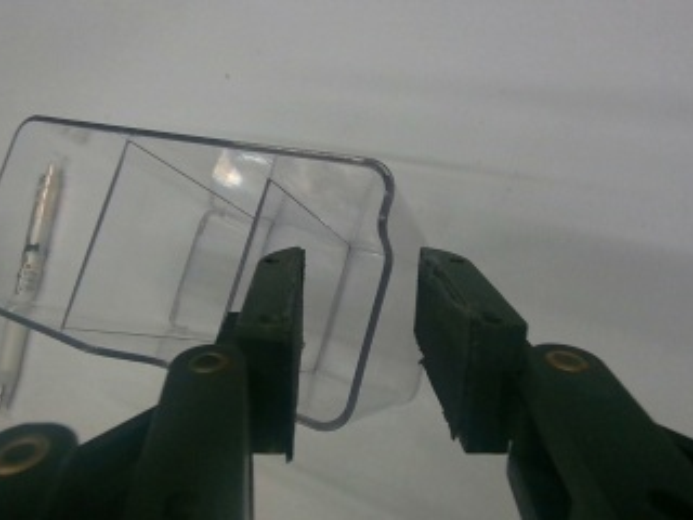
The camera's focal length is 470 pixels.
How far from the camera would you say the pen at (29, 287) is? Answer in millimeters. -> 271 mm
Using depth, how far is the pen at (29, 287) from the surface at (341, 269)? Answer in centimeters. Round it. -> 20 cm
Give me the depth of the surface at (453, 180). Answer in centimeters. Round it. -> 20 cm
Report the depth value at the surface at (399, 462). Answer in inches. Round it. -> 7 in
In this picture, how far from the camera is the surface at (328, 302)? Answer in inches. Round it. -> 8 in
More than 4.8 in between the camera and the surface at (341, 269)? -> yep
